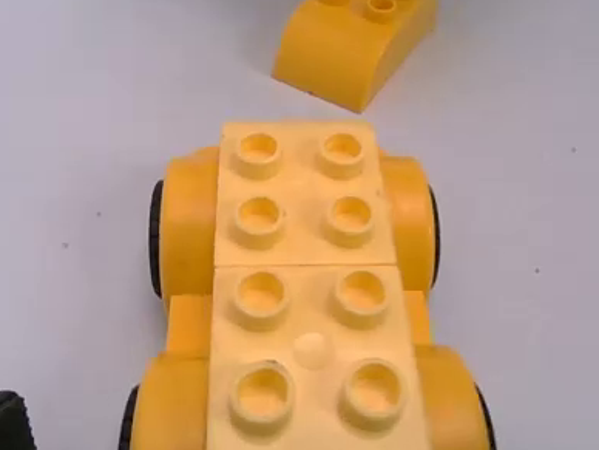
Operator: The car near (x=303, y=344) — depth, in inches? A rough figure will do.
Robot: 4in.
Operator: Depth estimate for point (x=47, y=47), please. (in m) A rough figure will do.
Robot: 0.20m.
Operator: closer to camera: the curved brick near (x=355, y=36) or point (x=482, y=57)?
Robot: The curved brick near (x=355, y=36).
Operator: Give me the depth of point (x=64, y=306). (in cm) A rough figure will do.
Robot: 14cm.
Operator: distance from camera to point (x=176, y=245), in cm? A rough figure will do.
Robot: 12cm.
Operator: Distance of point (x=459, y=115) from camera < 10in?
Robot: Yes.
